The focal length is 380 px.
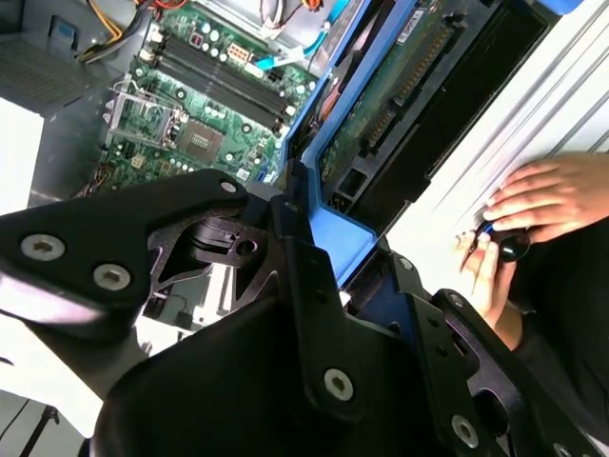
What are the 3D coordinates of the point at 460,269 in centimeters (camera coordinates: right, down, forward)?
(20.6, 5.7, 49.4)

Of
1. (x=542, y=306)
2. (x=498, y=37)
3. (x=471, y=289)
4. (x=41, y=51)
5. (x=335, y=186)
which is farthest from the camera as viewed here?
(x=542, y=306)

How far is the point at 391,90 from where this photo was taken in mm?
127

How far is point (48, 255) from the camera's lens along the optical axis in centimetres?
6.4

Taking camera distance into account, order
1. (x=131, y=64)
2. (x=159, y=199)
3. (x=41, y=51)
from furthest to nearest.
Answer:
(x=131, y=64) → (x=41, y=51) → (x=159, y=199)

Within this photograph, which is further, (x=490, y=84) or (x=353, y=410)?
(x=490, y=84)

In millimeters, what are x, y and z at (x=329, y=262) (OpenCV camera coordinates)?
(7, 9, 97)

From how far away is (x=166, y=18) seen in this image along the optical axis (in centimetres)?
34.9

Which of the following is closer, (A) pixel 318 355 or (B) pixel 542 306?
(A) pixel 318 355

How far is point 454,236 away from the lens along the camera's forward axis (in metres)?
0.511

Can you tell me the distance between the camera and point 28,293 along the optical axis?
0.198ft

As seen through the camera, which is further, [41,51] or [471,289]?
[471,289]

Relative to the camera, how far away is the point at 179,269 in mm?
104

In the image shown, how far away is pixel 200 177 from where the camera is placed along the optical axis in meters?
0.106

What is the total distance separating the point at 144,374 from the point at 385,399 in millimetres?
47

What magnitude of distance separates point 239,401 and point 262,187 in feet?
0.271

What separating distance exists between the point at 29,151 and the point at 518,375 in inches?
12.61

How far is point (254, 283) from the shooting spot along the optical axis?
0.349ft

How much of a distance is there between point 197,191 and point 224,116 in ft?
1.062

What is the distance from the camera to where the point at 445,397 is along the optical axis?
0.250 ft

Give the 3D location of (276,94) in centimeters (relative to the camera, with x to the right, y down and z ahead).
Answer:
(-2.8, -13.5, 38.5)

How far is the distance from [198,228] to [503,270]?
47.1 centimetres

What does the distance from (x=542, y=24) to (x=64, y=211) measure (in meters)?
0.134
